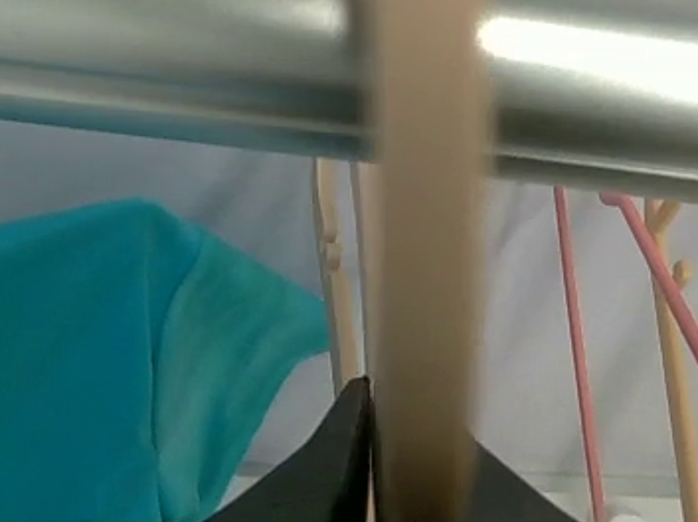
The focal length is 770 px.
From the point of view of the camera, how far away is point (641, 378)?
0.489m

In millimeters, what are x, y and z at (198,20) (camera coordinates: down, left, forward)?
(-28, 17, 93)

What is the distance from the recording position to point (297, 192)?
0.377 m

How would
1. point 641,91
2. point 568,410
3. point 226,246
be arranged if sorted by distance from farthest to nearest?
point 568,410, point 226,246, point 641,91

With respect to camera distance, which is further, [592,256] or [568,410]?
[568,410]

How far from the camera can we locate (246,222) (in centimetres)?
39.3

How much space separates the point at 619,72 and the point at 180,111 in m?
0.055

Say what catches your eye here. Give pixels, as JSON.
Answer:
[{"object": "beige hanger", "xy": [426, 220]}]

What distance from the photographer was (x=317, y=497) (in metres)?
0.089

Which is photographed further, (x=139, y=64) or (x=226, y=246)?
(x=226, y=246)

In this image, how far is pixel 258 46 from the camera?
0.307ft

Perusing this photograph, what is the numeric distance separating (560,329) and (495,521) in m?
0.383

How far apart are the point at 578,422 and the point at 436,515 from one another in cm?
47.1

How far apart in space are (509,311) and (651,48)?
0.352 metres

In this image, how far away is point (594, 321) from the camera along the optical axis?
1.449 ft

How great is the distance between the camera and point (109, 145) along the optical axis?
0.359m

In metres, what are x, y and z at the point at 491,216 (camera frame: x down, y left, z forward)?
(-0.022, -0.070, 0.378)

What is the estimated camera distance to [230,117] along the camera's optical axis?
0.100m
